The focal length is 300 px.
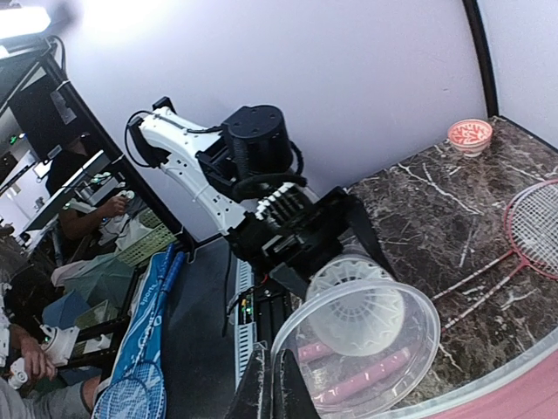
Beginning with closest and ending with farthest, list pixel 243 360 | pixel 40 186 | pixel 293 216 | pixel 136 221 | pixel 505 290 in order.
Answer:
pixel 293 216 < pixel 505 290 < pixel 243 360 < pixel 136 221 < pixel 40 186

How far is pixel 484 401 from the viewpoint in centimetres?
26.2

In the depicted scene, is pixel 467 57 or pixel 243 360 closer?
pixel 243 360

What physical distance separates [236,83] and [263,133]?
1.464 feet

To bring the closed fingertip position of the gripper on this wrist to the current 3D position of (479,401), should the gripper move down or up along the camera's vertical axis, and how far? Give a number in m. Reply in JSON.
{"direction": "down", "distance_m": 0.195}

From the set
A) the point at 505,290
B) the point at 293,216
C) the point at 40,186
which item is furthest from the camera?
the point at 40,186

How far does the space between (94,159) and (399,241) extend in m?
0.834

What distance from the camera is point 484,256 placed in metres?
0.427

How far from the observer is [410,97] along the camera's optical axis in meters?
0.694

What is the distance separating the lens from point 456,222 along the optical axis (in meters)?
0.511

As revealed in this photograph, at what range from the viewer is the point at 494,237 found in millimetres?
438

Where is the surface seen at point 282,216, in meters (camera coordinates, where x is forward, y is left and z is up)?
(0.213, -0.008, -0.005)

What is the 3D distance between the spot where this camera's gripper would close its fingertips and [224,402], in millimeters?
480

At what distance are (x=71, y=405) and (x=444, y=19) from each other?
151.3 cm

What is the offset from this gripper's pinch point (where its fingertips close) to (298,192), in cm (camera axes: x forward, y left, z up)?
(12.2, -2.0, 6.5)

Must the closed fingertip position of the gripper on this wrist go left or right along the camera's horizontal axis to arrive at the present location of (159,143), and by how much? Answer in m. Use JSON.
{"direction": "left", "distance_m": 0.189}

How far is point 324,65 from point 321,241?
520 millimetres

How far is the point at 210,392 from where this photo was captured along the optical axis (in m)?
0.492

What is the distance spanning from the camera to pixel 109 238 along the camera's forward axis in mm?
1230

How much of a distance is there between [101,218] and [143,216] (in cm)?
45.8

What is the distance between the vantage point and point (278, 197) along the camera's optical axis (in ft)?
0.692

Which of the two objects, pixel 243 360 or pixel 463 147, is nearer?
pixel 243 360

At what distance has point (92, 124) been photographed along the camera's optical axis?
0.661 meters

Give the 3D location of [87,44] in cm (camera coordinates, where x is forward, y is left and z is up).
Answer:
(55.3, 44.3, 40.1)

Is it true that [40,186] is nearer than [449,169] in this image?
No

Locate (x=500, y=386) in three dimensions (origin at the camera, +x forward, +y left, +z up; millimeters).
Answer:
(262, -299, -229)

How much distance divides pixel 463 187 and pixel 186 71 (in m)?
0.678
